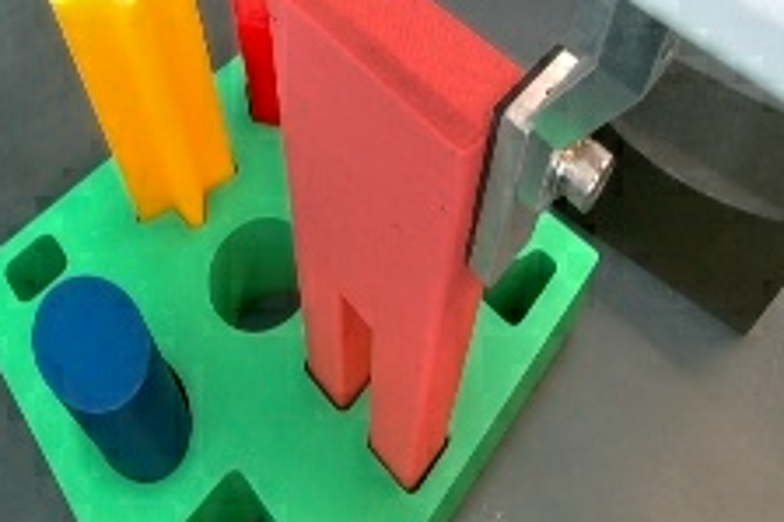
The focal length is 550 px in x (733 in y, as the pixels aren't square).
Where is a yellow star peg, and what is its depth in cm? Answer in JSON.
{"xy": [127, 12], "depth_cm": 21.2}
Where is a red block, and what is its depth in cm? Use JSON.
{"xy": [386, 99], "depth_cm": 12.4}
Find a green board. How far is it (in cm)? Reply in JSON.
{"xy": [267, 446], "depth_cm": 23.1}
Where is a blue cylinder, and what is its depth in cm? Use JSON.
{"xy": [92, 345], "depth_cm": 19.8}
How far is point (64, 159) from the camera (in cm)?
33.8
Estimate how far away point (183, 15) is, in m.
0.24
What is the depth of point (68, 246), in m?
0.28
